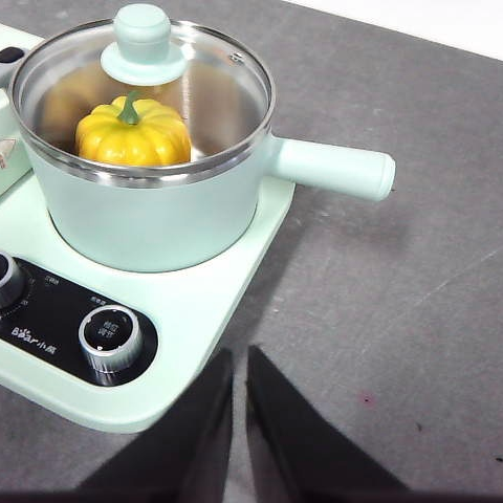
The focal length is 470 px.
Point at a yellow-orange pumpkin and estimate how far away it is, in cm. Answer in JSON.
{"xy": [132, 133], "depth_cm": 32.1}
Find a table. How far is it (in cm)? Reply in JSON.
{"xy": [439, 293], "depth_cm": 39.0}
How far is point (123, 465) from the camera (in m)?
0.072
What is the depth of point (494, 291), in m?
0.395
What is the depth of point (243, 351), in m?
0.345
